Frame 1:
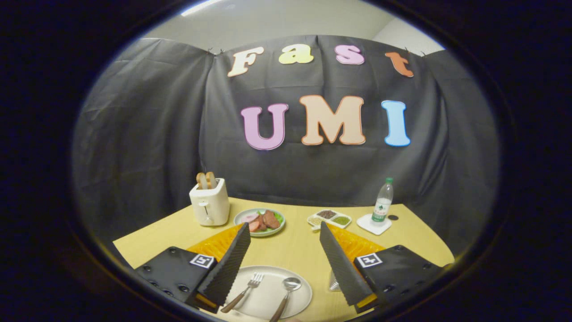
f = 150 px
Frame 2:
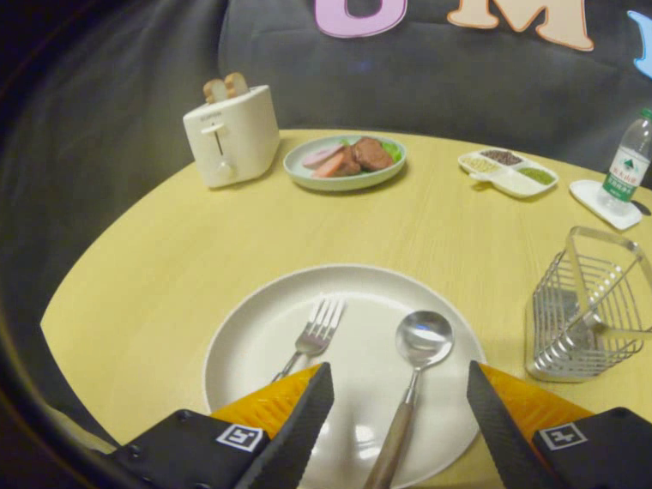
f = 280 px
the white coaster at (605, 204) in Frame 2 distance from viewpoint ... 29.0 centimetres.
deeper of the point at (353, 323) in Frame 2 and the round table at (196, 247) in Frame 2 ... The round table at (196, 247) in Frame 2.
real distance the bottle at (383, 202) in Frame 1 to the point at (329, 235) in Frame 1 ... 48.2 centimetres.
